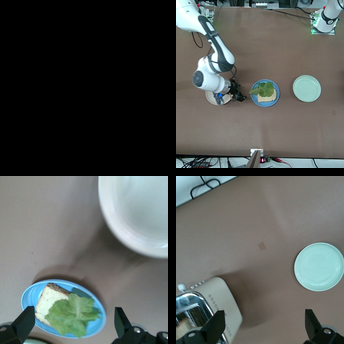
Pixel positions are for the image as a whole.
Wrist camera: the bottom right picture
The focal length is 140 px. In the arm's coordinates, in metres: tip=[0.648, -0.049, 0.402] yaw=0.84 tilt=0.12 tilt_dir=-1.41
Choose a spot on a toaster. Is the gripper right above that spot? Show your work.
Toaster: pixel (220, 295)
Going straight down, the gripper lands at: (279, 258)
Gap right in the image ≈ -0.221 m
Gap up in the image ≈ -0.124 m
Image right, in the arm's axes = (cos(yaw), sin(yaw)) = (cos(0.84), sin(0.84)) = (0.667, 0.745)
Image up, in the arm's axes = (-sin(yaw), cos(yaw)) = (-0.745, 0.667)
Move = gap right × image right + gap up × image up = -0.221 × (0.667, 0.745) + (-0.124) × (-0.745, 0.667) = (-0.055, -0.247) m
Target = tip + move = (0.648, -0.049) + (-0.055, -0.247) = (0.593, -0.296) m
Distance to move = √((-0.055)² + (-0.247)²) = 0.253 m
Lined up (within 0.02 m)? 0.253 ≥ 0.02, so no
